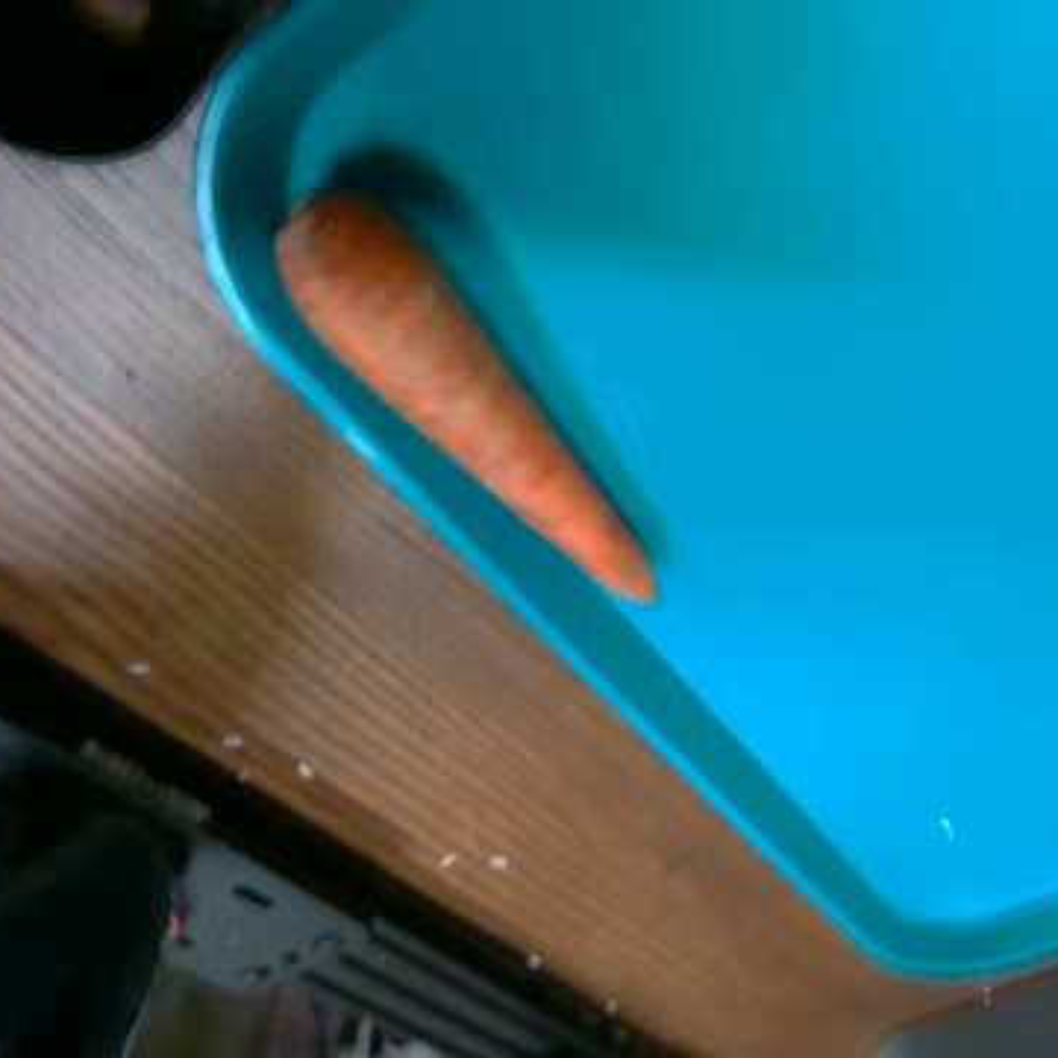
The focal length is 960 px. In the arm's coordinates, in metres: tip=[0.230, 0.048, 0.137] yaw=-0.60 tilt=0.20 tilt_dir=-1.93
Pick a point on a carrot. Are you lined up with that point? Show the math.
Carrot: at (380, 307)
Going straight down, the gripper lands at: (590, 280)
Gap right in the image ≈ -0.041 m
Gap up in the image ≈ 0.005 m (as if seen from straight overhead; perspective puts the point's pixel below the landing spot)
Image right, in the arm's axes = (cos(yaw), sin(yaw)) = (cos(-0.60), sin(-0.60)) = (0.825, -0.565)
Image up, in the arm's axes = (-sin(yaw), cos(yaw)) = (0.565, 0.825)
Move = gap right × image right + gap up × image up = -0.041 × (0.825, -0.565) + 0.005 × (0.565, 0.825) = (-0.031, 0.027) m
Target = tip + move = (0.230, 0.048) + (-0.031, 0.027) = (0.199, 0.075) m
Length of the move = √((-0.031)² + 0.027²) = 0.041 m
Lined up (within 0.02 m)? 0.041 ≥ 0.02, so no
